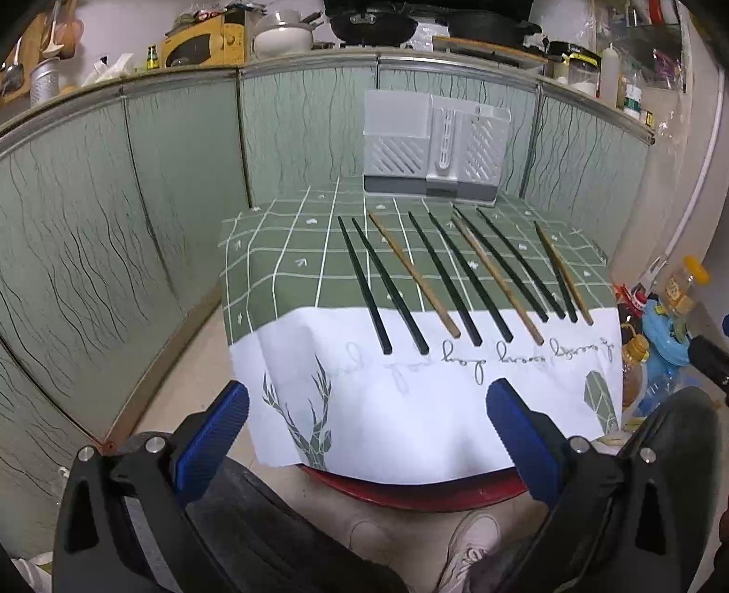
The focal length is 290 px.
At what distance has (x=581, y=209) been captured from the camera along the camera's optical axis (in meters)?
0.69

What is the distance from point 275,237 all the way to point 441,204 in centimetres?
27.4

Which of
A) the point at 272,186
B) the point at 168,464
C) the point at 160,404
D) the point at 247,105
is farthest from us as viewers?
the point at 272,186

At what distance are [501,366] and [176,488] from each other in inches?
8.81

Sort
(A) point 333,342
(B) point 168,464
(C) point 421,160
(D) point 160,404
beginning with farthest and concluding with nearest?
(D) point 160,404 → (C) point 421,160 → (A) point 333,342 → (B) point 168,464

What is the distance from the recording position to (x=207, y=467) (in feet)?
0.22

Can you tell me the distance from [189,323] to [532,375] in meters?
0.87

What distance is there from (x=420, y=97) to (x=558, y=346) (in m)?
0.40

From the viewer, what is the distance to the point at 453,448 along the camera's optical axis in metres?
0.16

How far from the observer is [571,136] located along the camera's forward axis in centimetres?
56.8

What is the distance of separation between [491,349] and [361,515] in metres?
0.48

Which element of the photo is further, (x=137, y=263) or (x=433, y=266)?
(x=137, y=263)

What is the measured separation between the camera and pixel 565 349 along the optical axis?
0.724 ft

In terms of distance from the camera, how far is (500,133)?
380 mm

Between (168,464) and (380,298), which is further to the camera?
(380,298)

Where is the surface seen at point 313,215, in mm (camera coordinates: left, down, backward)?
(74, -116, -401)

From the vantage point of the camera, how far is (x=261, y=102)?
2.364ft

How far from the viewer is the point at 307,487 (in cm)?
50.8

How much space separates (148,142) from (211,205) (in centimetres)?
32.5

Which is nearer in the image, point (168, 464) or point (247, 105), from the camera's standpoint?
point (168, 464)

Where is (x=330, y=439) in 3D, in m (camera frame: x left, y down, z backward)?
(0.029, 0.119, -0.220)

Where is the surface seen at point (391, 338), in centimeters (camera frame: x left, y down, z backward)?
(-2.1, 3.3, -22.8)

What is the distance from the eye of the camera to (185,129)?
1.848 ft
